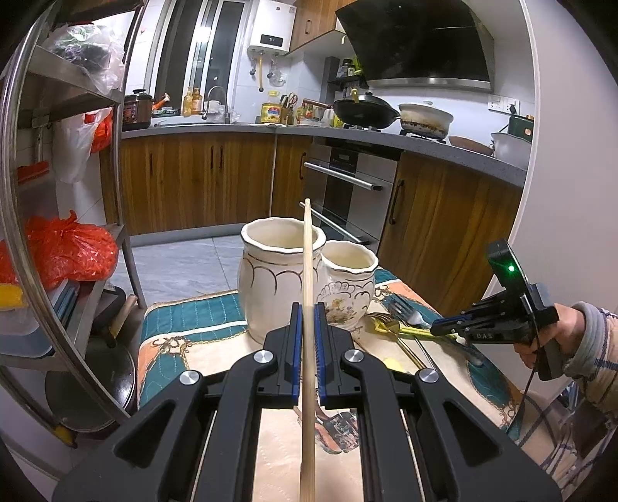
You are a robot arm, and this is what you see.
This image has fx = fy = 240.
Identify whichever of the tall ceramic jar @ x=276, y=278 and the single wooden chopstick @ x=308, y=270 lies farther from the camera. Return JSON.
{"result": "tall ceramic jar"}

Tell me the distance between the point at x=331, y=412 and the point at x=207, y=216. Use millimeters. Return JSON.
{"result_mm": 1546}

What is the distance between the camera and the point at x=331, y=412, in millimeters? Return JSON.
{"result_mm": 194}

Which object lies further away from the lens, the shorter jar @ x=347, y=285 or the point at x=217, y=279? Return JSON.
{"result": "point at x=217, y=279"}

